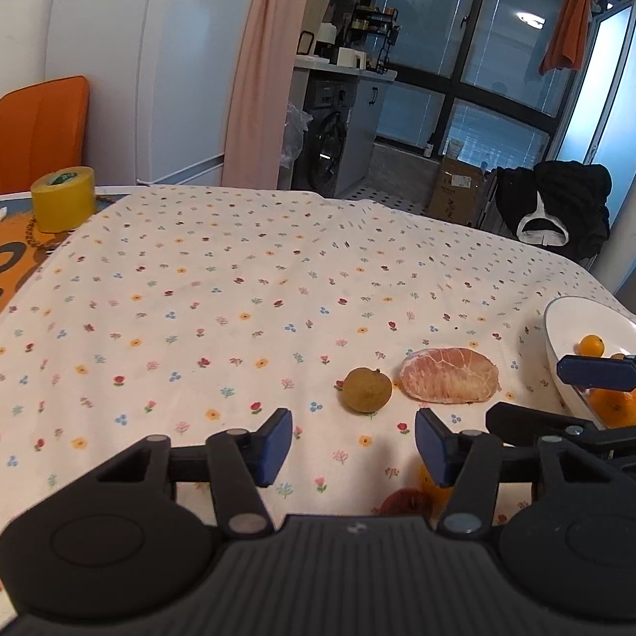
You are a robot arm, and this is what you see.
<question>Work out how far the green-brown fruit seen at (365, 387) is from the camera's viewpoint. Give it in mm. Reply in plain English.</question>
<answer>Relative to the camera, the green-brown fruit seen at (365, 387) sits at a depth of 197 mm.</answer>
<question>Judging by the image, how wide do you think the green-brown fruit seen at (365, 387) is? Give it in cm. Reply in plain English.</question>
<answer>The real-world width of the green-brown fruit seen at (365, 387) is close to 2.8 cm.</answer>
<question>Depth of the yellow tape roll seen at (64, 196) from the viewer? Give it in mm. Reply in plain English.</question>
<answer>Measured from the camera, the yellow tape roll seen at (64, 196) is 269 mm away.</answer>
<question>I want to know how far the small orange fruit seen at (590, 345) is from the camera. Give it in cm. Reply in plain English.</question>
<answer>The small orange fruit seen at (590, 345) appears at a camera distance of 28.3 cm.</answer>
